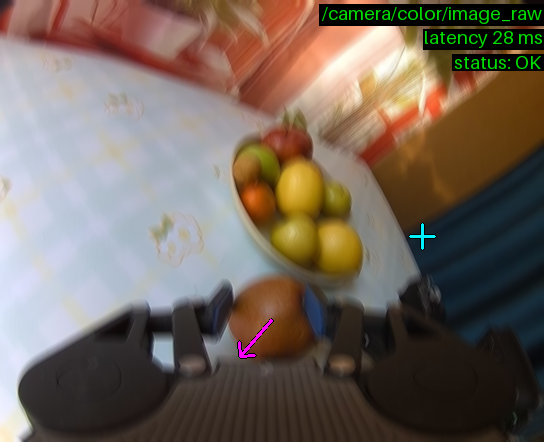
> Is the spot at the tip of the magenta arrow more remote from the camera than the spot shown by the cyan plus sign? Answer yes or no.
No.
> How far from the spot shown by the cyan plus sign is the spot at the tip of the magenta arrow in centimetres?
86.8 cm.
